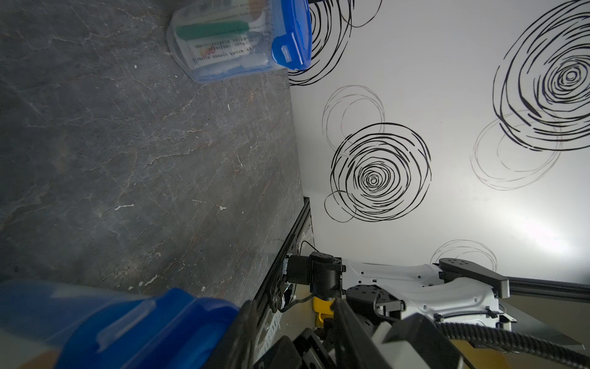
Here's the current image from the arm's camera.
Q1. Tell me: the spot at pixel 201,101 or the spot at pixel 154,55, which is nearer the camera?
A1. The spot at pixel 154,55.

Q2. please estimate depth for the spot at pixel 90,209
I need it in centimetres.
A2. 16.0 centimetres.

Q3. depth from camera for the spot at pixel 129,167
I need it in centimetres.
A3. 18.7 centimetres.

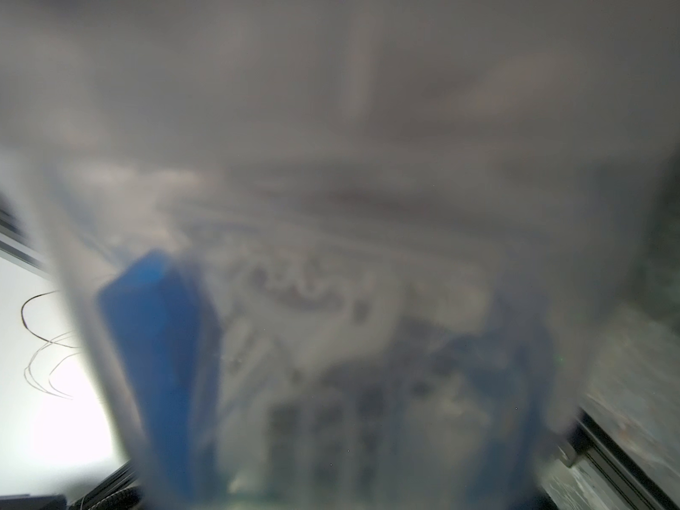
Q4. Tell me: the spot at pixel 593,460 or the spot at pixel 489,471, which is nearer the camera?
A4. The spot at pixel 489,471.

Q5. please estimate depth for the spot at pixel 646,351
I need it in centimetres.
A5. 7.3 centimetres.

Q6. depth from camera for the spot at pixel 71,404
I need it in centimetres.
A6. 53.5 centimetres.

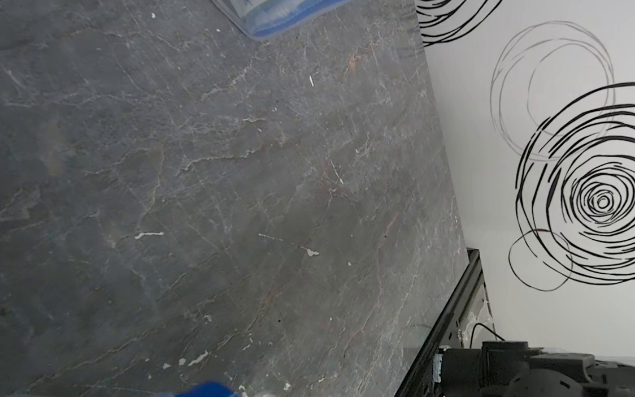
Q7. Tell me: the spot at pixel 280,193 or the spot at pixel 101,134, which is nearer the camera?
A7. The spot at pixel 101,134.

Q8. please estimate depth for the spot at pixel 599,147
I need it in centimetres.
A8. 55.2 centimetres.

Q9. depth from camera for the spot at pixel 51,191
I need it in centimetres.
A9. 20.6 centimetres.

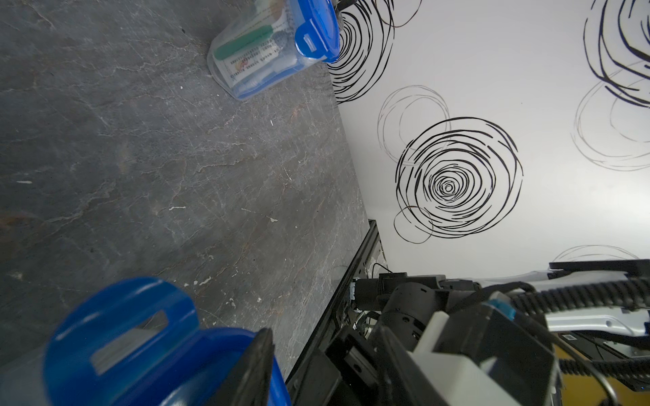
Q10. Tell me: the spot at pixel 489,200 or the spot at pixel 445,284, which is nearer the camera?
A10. The spot at pixel 445,284.

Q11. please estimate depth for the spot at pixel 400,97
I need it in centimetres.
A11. 63.1 centimetres.

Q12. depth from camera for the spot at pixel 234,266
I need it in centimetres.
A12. 26.4 centimetres.

